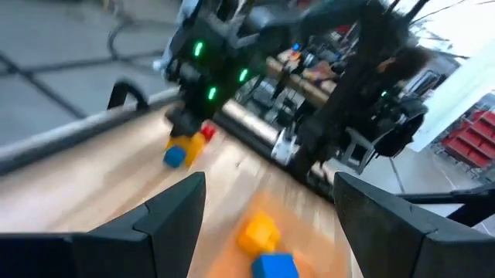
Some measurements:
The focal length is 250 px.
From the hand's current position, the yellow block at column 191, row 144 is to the left.
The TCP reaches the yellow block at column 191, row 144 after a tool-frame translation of 0.122 meters to the left, 0.115 meters down and 0.357 meters forward.
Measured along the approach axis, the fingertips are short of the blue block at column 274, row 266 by 0.189 meters.
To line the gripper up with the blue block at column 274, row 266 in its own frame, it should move 0.027 meters to the right and 0.246 meters down.
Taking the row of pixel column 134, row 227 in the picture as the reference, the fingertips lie above it.
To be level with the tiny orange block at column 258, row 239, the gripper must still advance 0.229 meters.
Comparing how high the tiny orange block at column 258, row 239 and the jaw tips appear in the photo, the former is lower.
